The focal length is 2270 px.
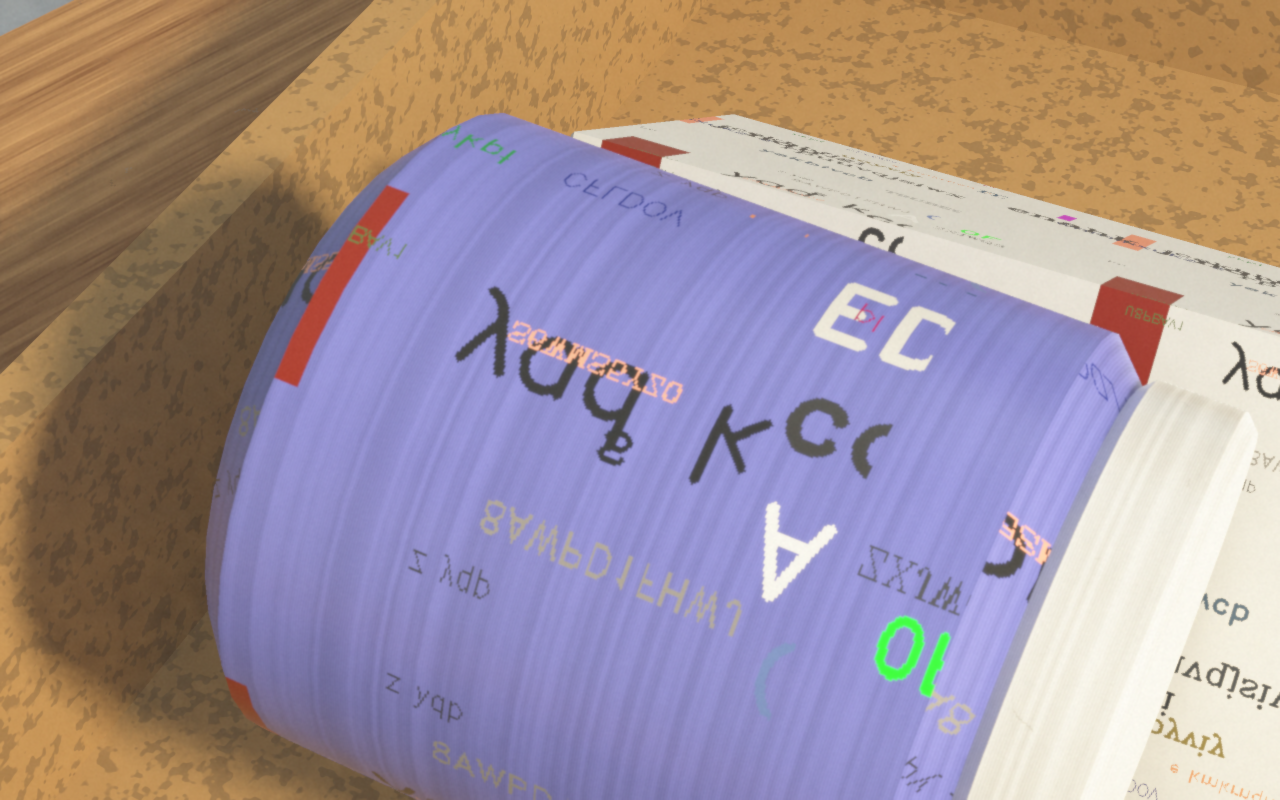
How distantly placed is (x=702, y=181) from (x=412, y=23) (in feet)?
0.319

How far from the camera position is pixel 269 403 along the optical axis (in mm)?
264

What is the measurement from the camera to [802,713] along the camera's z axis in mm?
246

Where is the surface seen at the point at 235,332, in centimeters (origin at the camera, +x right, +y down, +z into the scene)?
(-6.9, -1.1, 38.5)

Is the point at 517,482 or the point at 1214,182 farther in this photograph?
the point at 1214,182

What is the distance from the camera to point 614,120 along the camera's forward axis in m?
0.507

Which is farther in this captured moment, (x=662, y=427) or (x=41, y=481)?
(x=41, y=481)

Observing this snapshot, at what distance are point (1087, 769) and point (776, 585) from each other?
38mm

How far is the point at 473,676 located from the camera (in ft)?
0.855

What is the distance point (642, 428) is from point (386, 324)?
0.110 ft

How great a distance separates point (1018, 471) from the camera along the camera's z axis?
24.7 centimetres

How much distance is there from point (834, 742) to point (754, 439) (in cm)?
3.4

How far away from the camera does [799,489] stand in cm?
24.9

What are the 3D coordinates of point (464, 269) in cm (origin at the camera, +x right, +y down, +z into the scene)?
(-2.1, -1.5, 26.6)

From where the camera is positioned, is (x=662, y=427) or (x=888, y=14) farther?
(x=888, y=14)

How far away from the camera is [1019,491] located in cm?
24.6

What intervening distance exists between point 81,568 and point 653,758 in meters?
0.143

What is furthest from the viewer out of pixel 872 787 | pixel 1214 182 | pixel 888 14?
pixel 888 14

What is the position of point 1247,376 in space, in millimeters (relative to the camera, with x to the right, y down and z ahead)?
(83, -3, 309)

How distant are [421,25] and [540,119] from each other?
64 millimetres

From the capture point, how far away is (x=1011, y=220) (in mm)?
356

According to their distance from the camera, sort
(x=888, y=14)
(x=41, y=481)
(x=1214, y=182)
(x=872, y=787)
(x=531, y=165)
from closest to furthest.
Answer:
(x=872, y=787)
(x=531, y=165)
(x=41, y=481)
(x=1214, y=182)
(x=888, y=14)

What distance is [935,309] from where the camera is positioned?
0.266 m
